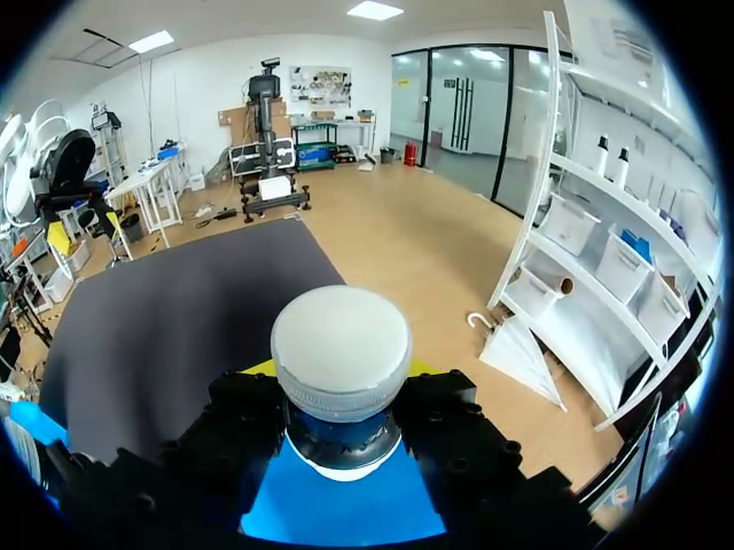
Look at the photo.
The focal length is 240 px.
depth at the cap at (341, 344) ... 6.7 centimeters.
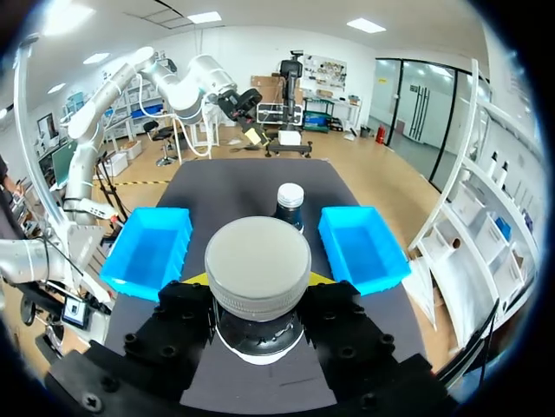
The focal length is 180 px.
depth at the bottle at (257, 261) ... 6.8 centimeters.
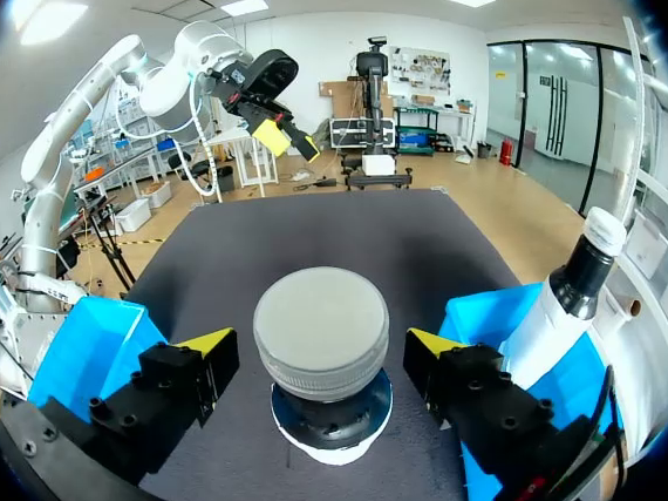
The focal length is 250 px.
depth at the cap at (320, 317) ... 6.7 centimeters.
